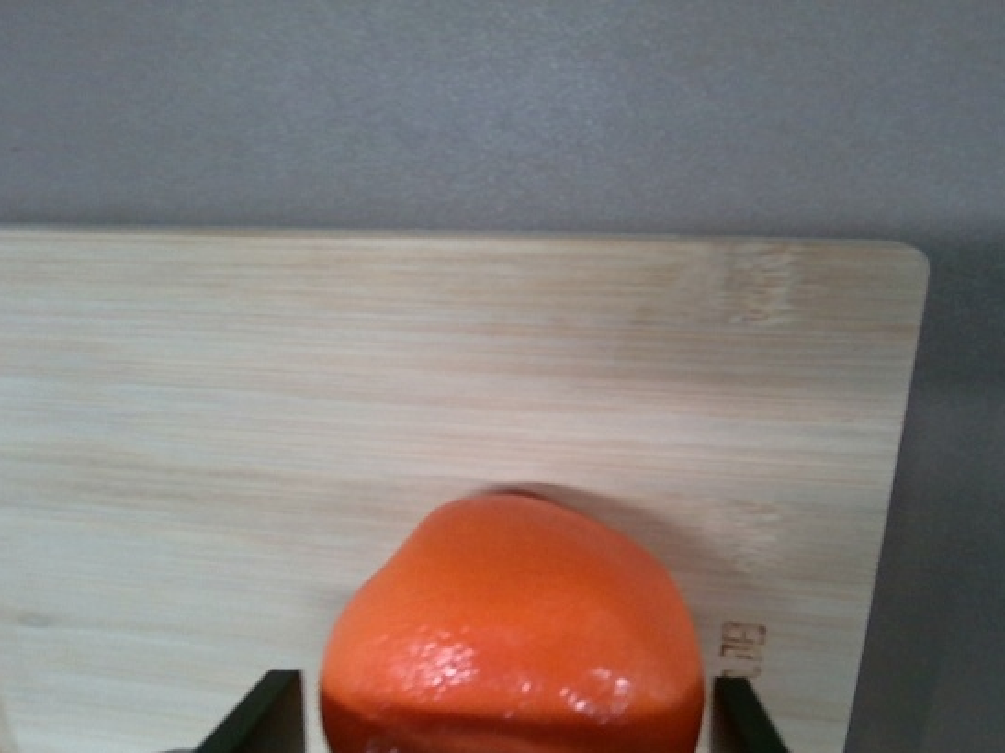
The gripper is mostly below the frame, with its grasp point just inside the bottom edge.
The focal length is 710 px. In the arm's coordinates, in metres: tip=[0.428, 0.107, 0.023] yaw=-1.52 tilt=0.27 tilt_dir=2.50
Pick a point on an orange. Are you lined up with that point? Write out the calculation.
Orange: at (511, 691)
Going straight down, the gripper lands at: (508, 717)
Error right in the image ≈ 0.011 m
Error up in the image ≈ 0.035 m
Image right, in the arm's axes = (cos(yaw), sin(yaw)) = (cos(-1.52), sin(-1.52)) = (0.051, -0.999)
Image up, in the arm's axes = (-sin(yaw), cos(yaw)) = (0.999, 0.051)
Move = error right · image right + error up · image up = 0.011 · (0.051, -0.999) + 0.035 · (0.999, 0.051) = (0.036, -0.009) m
Target = tip + move = (0.428, 0.107) + (0.036, -0.009) = (0.464, 0.098) m
Distance to move = √(0.036² + (-0.009)²) = 0.037 m
Lined up (within 0.02 m)? 0.037 ≥ 0.02, so no
